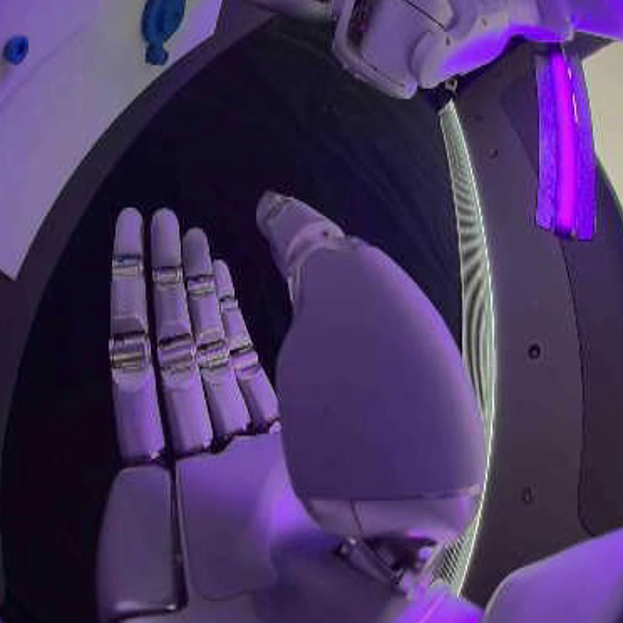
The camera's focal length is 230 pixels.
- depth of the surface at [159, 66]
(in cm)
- ~16.9 cm.
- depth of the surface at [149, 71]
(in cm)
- ~15.8 cm.
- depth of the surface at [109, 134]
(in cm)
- ~15.4 cm.
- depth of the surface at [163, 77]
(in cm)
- ~19.0 cm.
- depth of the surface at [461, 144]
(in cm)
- ~181.3 cm.
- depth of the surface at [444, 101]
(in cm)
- ~203.7 cm.
